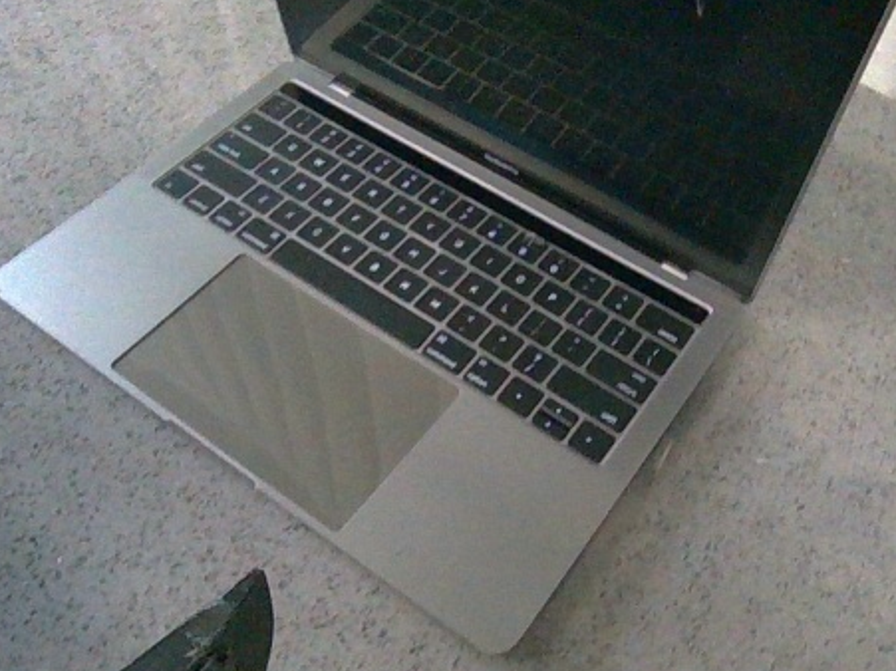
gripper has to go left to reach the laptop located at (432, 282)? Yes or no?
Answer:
yes
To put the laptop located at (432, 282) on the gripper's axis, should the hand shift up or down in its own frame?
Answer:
down
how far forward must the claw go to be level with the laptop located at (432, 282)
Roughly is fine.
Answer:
29 cm
